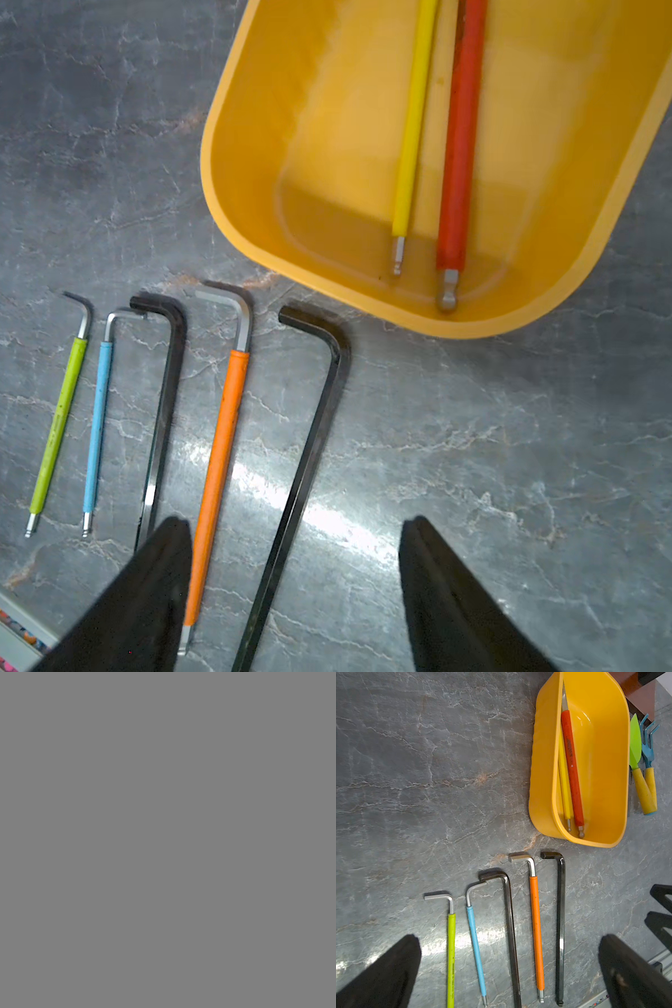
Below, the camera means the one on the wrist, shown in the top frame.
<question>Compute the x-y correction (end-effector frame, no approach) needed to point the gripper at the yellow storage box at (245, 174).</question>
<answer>left by 2.4 centimetres / up by 6.8 centimetres</answer>
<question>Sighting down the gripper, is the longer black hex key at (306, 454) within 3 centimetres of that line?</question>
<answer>no</answer>
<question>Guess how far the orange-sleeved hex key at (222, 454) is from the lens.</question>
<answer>22.6 centimetres</answer>
